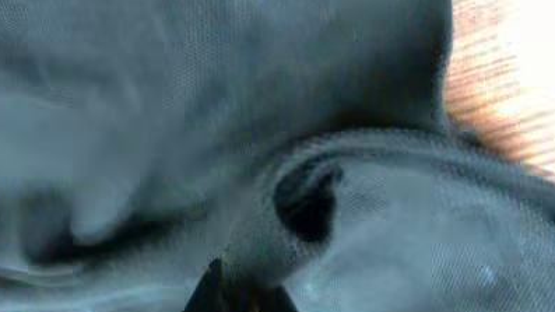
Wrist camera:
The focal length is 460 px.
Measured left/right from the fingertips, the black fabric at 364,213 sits 0.030 meters right.
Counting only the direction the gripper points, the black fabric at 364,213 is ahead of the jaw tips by 0.025 meters.
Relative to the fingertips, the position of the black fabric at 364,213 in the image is higher.
